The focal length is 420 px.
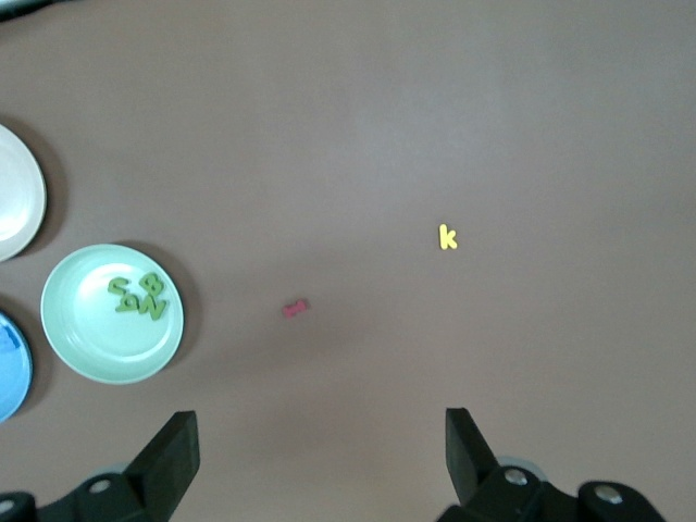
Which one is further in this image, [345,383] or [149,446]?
[345,383]

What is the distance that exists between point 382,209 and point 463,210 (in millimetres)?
112

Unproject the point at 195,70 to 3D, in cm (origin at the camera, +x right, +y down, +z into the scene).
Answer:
(-20.6, -25.5, 55.4)

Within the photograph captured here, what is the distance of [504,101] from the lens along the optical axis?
557 mm

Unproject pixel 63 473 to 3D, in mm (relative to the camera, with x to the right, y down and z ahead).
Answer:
(-445, 327, 647)

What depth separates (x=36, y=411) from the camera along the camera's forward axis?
2.069ft

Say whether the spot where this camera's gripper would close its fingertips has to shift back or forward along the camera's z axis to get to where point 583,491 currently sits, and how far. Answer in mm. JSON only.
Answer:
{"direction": "back", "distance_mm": 66}

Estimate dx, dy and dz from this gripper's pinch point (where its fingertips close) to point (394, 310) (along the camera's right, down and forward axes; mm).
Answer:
(73, 8, 438)

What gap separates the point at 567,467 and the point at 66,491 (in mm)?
776

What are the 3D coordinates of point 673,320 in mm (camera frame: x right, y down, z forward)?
(467, 83, 601)

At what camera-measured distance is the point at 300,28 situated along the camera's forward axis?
545 mm

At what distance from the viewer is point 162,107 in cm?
56.1

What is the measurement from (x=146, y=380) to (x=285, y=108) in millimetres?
442

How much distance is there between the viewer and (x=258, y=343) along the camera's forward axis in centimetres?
61.1

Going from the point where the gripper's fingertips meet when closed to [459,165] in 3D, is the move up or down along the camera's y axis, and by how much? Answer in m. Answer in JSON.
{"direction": "up", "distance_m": 0.191}

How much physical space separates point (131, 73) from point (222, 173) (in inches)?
6.93

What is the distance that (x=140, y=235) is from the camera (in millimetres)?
588

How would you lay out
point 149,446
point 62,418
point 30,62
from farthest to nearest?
point 62,418 → point 30,62 → point 149,446

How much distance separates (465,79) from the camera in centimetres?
55.3

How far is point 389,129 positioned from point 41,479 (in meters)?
0.74

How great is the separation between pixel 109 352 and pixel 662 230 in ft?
2.65

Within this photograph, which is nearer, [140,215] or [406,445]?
[140,215]

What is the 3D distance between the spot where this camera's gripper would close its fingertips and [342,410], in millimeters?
490

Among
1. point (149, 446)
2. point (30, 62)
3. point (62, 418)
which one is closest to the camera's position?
point (149, 446)

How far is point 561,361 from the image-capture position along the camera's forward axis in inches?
24.08

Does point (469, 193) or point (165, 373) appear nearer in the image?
point (469, 193)

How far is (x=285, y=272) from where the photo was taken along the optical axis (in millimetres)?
595
